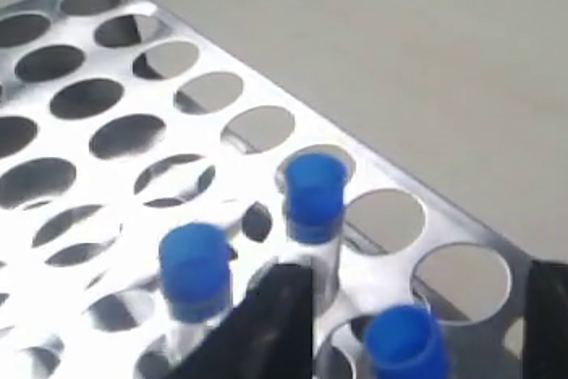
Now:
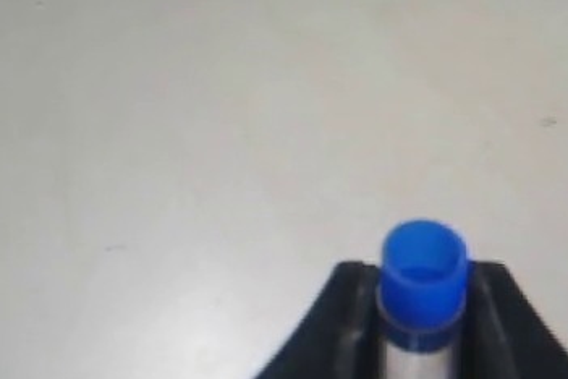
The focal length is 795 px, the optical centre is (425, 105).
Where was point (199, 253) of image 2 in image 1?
out of view
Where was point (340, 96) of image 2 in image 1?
out of view
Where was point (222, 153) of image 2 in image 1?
out of view
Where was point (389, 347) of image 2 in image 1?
moved
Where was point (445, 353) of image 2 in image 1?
moved
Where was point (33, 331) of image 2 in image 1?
out of view
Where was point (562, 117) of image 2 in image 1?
out of view
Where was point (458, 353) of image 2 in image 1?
on the gripper
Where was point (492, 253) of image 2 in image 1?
[141, 26]
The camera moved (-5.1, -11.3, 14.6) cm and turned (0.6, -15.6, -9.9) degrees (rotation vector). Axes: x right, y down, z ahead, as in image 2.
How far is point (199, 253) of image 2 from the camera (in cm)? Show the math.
In image 1: out of view, so can't triangulate
Estimated depth ≈ 32.9 cm
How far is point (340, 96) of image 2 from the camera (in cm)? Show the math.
In image 1: out of view, so can't triangulate
Estimated depth ≈ 42.2 cm
